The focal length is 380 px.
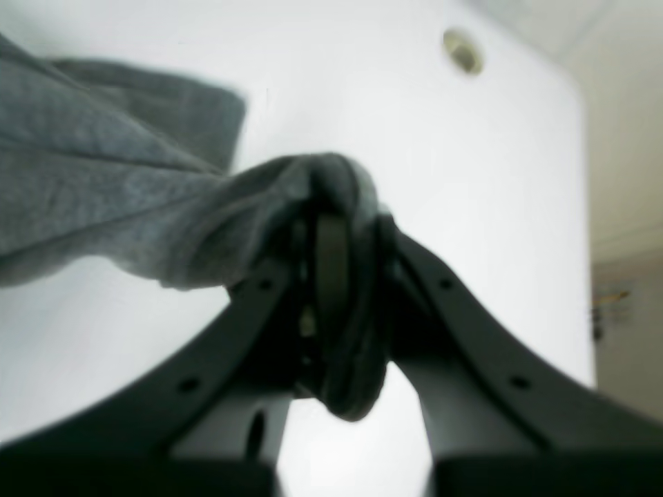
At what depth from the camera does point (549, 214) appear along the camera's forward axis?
0.43m

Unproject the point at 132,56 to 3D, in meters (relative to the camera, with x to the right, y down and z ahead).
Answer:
(-0.148, -0.144, 0.293)

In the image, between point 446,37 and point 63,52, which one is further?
point 446,37

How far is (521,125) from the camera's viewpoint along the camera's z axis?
0.46m

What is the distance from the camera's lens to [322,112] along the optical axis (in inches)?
13.70

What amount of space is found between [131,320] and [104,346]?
0.02m

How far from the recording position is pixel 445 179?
380 millimetres

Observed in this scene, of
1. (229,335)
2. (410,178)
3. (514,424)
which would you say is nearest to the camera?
(514,424)

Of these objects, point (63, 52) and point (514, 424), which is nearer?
point (514, 424)

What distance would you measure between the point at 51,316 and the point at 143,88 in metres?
0.17

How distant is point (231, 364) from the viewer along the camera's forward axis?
6.4cm

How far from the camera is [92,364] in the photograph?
24.7 cm

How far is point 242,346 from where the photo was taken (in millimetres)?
68

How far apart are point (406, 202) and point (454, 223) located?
2.25 inches

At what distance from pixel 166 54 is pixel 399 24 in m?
0.25

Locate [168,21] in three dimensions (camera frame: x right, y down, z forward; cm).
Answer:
(-13.0, -18.4, 31.3)

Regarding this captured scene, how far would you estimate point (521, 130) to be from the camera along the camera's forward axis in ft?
1.49
